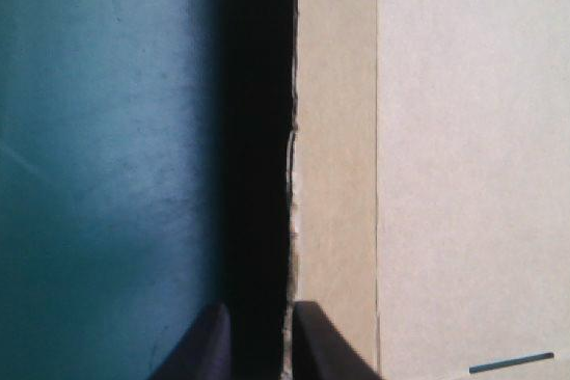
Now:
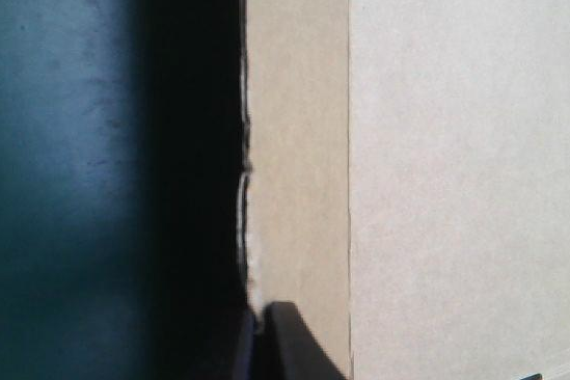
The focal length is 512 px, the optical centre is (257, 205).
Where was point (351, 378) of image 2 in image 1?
[377, 334]
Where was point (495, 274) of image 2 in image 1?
[506, 259]
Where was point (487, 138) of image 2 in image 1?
[496, 143]
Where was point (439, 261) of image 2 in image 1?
[455, 242]
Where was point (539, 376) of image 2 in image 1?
[551, 354]
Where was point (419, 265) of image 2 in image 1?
[438, 244]
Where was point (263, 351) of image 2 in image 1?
on the gripper
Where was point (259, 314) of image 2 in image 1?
on the gripper
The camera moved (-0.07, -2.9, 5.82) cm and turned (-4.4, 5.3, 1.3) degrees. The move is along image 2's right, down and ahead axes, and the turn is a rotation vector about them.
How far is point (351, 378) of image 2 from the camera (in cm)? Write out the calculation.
Match in image 1: (377, 334)
Lens distortion: small
With the camera's turn undone = (377, 334) rotated by (4.4, -5.3, -1.3) degrees = (329, 289)
Disparity in y = 289 - 378 = -89 px
Pixels from centre = 289 - 205 = 84 px
Depth = (focal length * move down - pixels from centre * move ahead) / disparity = (512 * (-2.9) - 84 * 5.82) / (-89) = (-1484.8 - 488.88) / (-89) = -1973.68 / (-89) = 22.2 cm
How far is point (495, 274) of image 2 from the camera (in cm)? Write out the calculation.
Match in image 1: (506, 259)
Lens distortion: small
With the camera's turn undone = (506, 259) rotated by (4.4, -5.3, -1.3) degrees = (449, 213)
Disparity in y = 213 - 274 = -61 px
Pixels from centre = 213 - 205 = 8 px
Depth = (focal length * move down - pixels from centre * move ahead) / disparity = (512 * (-2.9) - 8 * 5.82) / (-61) = (-1484.8 - 46.56) / (-61) = -1531.36 / (-61) = 25.1 cm
